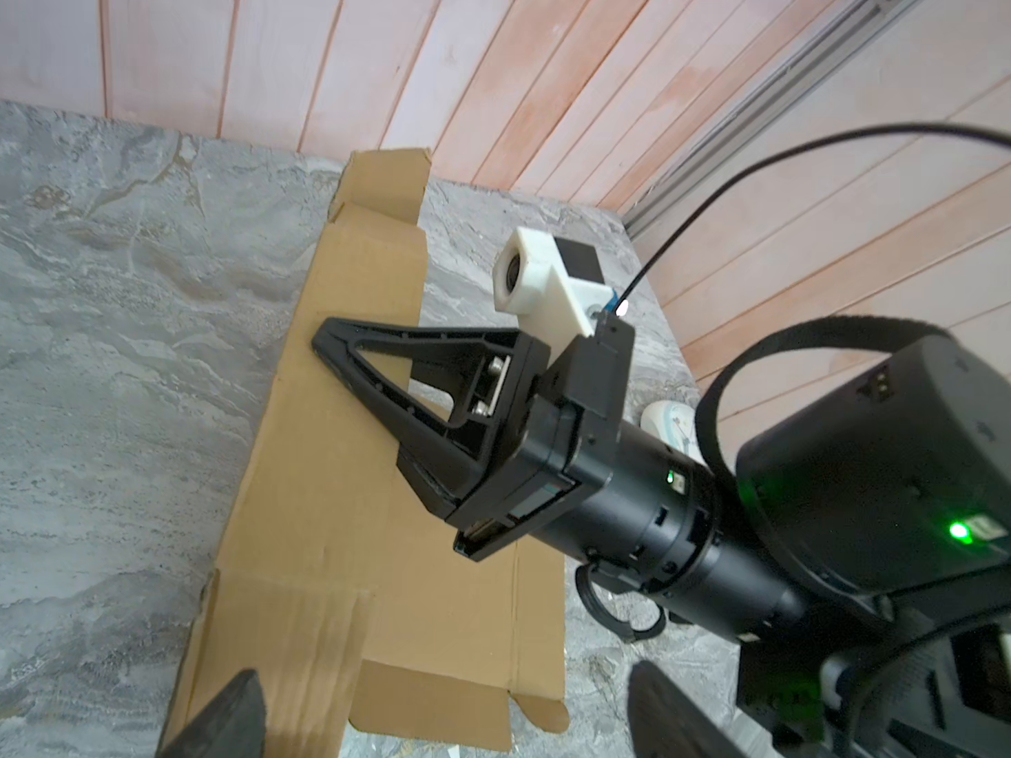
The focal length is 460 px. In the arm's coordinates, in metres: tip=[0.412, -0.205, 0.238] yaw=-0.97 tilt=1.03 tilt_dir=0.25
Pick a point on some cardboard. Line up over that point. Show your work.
Cardboard: pixel (452, 652)
Where the gripper would land: (343, 690)
Error right in the picture ≈ 0.136 m
Error up in the picture ≈ 0.017 m
Picture right, in the arm's axes = (cos(yaw), sin(yaw)) = (cos(-0.97), sin(-0.97)) = (0.565, -0.825)
Picture up, in the arm's axes = (-sin(yaw), cos(yaw)) = (0.825, 0.565)
Move = error right * picture right + error up * picture up = 0.136 * (0.565, -0.825) + 0.017 * (0.825, 0.565) = (0.091, -0.103) m
New position = tip + move = (0.412, -0.205) + (0.091, -0.103) = (0.503, -0.308) m
Length of the move = sqrt(0.091^2 + (-0.103)^2) = 0.137 m
Lined up before moving (within 0.02 m)? 0.137 >= 0.02, so no
